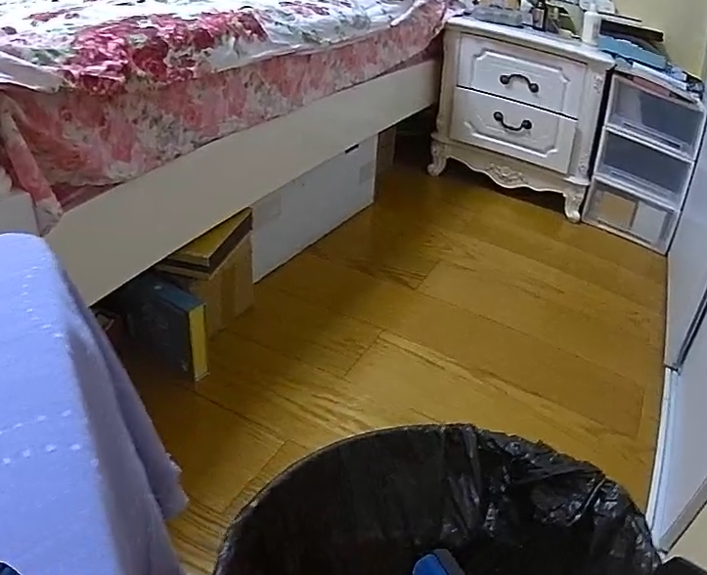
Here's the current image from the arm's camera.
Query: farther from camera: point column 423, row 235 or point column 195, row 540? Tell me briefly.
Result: Looks like point column 423, row 235.
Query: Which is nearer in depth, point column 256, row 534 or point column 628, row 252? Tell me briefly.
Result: Point column 256, row 534.
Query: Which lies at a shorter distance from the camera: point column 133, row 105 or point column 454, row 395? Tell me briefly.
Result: Point column 133, row 105.
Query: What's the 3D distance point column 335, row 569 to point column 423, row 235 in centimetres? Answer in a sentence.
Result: It comes to 134.1 cm.
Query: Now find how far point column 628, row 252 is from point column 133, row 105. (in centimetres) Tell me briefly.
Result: 152.3 cm
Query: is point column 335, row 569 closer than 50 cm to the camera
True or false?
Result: True.
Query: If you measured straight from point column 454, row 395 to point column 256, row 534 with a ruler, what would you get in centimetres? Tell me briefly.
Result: Straight line: 83.5 cm.
